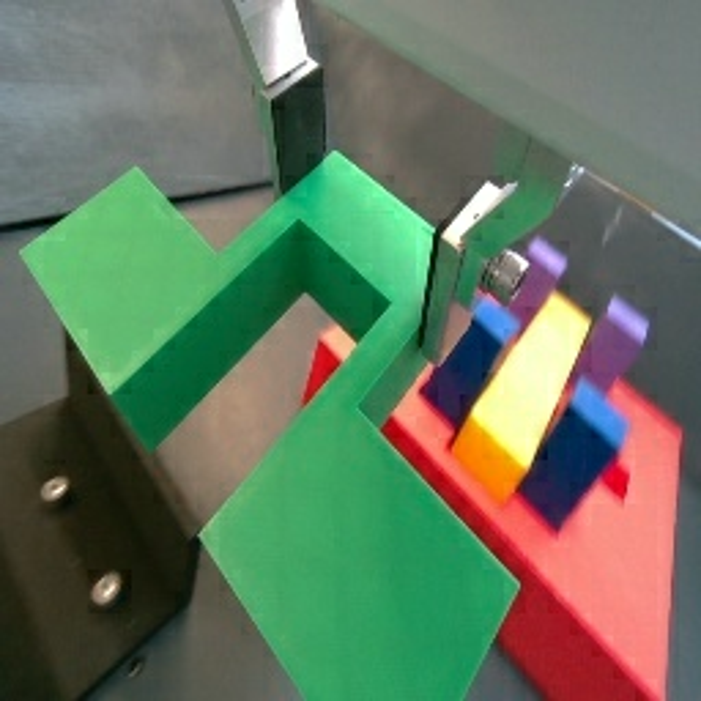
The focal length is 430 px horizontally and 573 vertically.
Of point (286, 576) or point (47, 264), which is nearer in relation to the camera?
point (286, 576)

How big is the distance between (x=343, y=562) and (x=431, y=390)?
0.611ft

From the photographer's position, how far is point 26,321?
0.28 m

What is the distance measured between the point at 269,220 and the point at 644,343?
1.428 ft

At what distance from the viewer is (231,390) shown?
0.30 m

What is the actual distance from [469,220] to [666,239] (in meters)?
0.42

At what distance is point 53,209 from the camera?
1.118 feet

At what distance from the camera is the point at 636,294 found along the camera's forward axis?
42.7 centimetres

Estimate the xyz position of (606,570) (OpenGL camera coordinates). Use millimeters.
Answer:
(149, -94, -240)

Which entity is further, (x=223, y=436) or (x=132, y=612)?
(x=223, y=436)

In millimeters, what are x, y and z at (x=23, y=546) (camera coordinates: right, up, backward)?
(-148, -68, -196)

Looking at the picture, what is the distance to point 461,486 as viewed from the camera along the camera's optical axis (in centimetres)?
24.3

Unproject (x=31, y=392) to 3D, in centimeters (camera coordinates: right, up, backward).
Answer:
(-18.5, -1.9, -25.1)

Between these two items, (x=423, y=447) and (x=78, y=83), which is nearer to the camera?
(x=423, y=447)

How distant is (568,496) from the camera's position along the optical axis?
23.6cm

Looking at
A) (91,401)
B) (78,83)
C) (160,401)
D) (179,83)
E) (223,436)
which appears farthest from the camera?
(179,83)

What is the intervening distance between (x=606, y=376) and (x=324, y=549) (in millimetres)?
315

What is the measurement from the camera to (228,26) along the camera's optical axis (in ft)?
1.59

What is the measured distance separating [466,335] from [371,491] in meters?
0.17

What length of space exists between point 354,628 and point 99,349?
0.09 metres

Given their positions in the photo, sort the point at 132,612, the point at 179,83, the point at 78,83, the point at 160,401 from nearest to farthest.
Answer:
the point at 160,401
the point at 132,612
the point at 78,83
the point at 179,83

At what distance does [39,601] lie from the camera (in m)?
0.19

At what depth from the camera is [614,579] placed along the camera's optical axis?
239mm
